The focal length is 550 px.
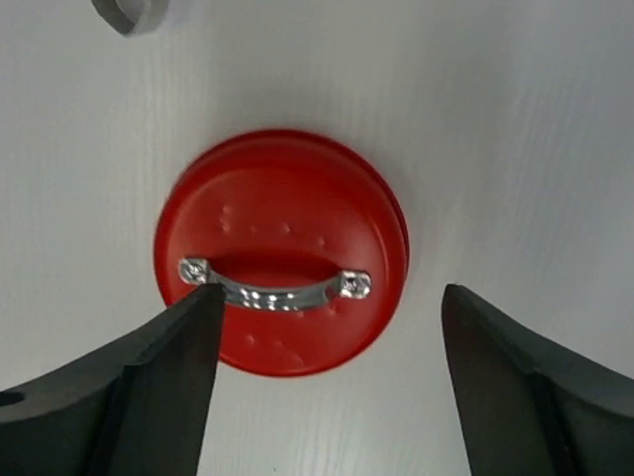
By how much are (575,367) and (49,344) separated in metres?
0.256

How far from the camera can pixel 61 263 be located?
257 millimetres

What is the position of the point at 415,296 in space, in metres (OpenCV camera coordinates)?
(0.044, 0.026, 0.246)

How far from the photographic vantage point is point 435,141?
22.0 centimetres

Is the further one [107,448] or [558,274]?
[558,274]

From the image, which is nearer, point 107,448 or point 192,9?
point 107,448

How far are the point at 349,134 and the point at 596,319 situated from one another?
13.8 centimetres

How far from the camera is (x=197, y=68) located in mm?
219

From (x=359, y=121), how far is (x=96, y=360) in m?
0.152

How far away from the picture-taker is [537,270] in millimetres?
235

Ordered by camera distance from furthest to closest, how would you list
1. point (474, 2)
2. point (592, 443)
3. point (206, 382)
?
point (474, 2) > point (206, 382) > point (592, 443)

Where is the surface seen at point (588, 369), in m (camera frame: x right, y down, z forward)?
(0.044, 0.021, 0.087)

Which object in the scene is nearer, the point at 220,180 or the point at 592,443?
the point at 592,443

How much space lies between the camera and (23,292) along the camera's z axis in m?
0.264

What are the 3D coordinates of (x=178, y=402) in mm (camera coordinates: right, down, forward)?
(-27, 33, 111)

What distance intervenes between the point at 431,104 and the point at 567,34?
56 millimetres

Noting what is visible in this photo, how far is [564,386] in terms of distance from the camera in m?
0.077

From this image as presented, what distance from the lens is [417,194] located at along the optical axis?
22.9 centimetres

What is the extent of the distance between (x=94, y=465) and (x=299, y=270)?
5.85 inches

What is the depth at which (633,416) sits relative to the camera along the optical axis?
60 millimetres

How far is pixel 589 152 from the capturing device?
21.5 cm

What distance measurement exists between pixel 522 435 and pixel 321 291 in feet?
0.440

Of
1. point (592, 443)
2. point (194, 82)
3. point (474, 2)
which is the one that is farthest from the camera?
point (194, 82)
